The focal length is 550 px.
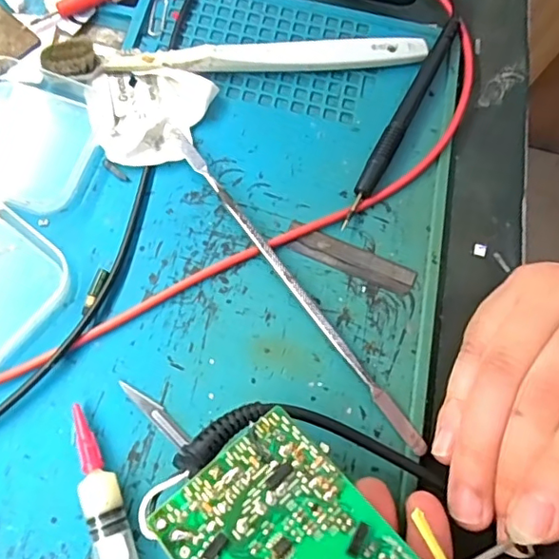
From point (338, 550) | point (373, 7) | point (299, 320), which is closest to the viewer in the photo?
point (338, 550)

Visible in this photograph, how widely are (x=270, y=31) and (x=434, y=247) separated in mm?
137

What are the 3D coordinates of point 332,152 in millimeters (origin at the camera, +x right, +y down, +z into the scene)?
(24, -60, 260)

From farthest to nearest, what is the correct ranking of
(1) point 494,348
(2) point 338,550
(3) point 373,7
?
(3) point 373,7 > (1) point 494,348 > (2) point 338,550

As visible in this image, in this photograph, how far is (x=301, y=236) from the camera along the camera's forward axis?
0.244 m

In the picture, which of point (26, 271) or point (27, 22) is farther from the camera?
point (27, 22)

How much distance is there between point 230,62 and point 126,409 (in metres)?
0.164

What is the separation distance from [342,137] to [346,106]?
1.8 cm

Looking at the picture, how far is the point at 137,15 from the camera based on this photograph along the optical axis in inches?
10.54

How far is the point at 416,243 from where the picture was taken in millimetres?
251

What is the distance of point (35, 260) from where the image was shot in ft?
0.738

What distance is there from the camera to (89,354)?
21.7 centimetres

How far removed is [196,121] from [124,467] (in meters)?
0.152

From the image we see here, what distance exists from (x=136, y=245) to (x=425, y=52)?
0.171m

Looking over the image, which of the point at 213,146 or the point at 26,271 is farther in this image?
the point at 213,146

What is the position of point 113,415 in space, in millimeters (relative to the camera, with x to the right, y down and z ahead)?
(-64, 53, 212)

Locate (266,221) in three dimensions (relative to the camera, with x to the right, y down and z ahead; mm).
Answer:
(-6, -26, 246)

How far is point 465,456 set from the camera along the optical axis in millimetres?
200

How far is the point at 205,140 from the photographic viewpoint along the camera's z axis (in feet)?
0.834

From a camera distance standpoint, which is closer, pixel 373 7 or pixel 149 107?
pixel 149 107

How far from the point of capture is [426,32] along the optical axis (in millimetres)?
287

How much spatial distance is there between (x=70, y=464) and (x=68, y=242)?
0.090 m

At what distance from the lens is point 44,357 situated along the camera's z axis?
21.2 cm
